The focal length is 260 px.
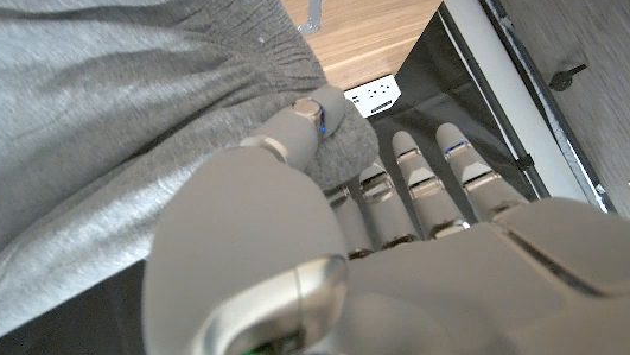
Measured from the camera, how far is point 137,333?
471 millimetres

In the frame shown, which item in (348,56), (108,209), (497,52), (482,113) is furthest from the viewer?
(497,52)

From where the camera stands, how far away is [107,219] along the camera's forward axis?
12.1 centimetres

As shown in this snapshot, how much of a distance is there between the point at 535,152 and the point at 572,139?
186mm

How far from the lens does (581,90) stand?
116.7cm

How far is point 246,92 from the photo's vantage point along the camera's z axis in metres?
0.138

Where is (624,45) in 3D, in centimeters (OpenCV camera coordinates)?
(126.2, -49.2, 102.0)

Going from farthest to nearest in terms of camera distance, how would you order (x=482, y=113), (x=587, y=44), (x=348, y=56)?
1. (x=587, y=44)
2. (x=482, y=113)
3. (x=348, y=56)

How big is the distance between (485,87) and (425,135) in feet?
0.597

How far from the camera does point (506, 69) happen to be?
134.7 cm

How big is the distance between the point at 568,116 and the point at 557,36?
357 mm

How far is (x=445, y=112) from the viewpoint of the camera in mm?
592

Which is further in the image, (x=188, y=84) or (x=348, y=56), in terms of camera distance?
(x=348, y=56)

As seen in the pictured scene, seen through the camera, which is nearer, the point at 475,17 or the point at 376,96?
the point at 376,96

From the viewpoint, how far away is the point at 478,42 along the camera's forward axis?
1364 millimetres

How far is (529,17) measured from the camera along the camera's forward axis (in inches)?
48.98

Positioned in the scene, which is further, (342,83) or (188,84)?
(342,83)

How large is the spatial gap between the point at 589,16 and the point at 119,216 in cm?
170.0

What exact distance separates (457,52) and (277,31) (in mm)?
611

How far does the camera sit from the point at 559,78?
1198 mm

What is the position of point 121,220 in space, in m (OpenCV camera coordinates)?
(-0.086, 0.018, 0.121)

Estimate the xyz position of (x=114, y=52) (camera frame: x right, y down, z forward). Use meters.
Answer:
(-0.101, -0.058, 0.140)

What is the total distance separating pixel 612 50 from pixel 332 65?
55.28 inches
